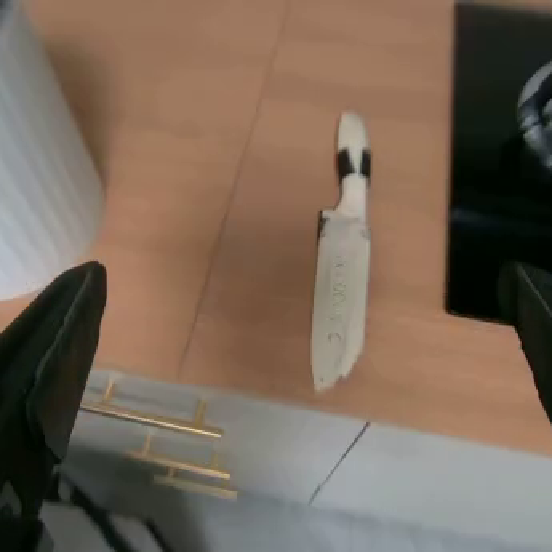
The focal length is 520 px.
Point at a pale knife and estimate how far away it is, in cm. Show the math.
Pixel: (340, 263)
Edges: (317, 250), (370, 254)
Span in pixels = √((370 − 317)² + (254 − 250)²) = 53 px
Physical span ≈ 4.4 cm
Distance = focal length × physical span ÷ span in pixels = 520 × 4.4 ÷ 53 = 43.2 cm
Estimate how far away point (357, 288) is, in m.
0.420
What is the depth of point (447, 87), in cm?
54.7
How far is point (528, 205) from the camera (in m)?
0.476
